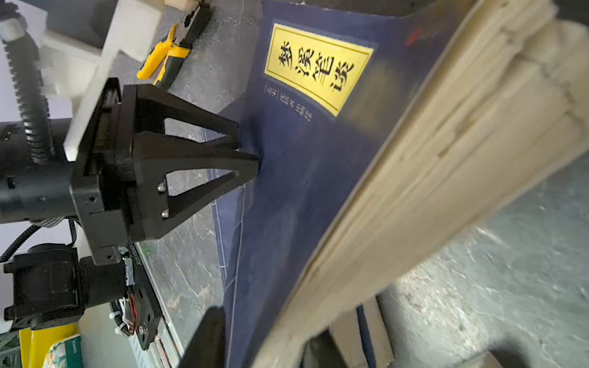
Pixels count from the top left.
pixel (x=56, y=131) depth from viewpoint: 178 millimetres
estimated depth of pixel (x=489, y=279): 172 millimetres
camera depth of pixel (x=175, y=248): 400 millimetres
